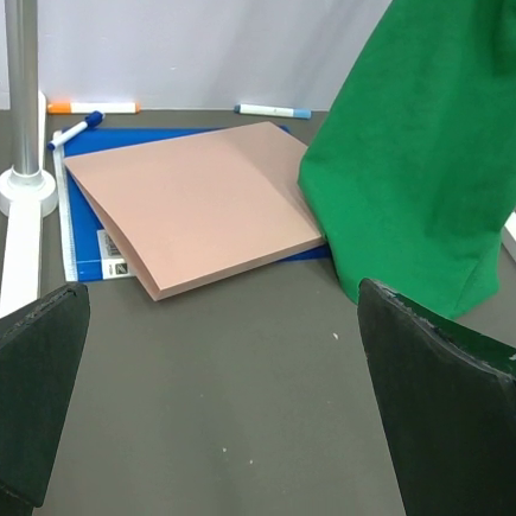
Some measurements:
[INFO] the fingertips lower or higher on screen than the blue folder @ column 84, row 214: Lower.
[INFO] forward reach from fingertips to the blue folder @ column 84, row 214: 23.9 cm.
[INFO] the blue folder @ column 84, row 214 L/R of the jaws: Left.
